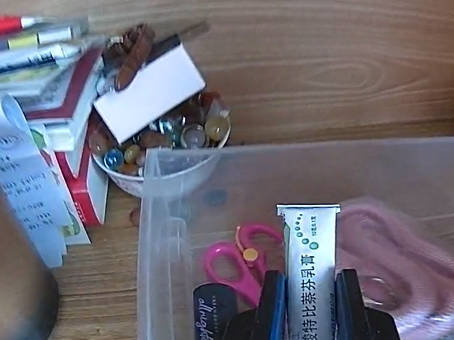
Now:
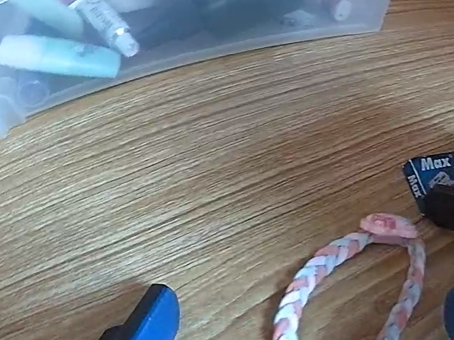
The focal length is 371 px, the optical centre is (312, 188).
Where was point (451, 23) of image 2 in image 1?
out of view
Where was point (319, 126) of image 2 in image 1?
out of view
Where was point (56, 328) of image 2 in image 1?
out of view
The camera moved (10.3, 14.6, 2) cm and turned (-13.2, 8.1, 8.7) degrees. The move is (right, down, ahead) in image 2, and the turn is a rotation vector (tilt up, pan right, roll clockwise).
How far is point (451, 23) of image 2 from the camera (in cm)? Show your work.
Match in image 1: out of view, so can't triangulate
Depth ≈ 26.6 cm
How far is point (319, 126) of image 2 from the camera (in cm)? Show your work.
Match in image 1: out of view, so can't triangulate
Depth ≈ 17.6 cm
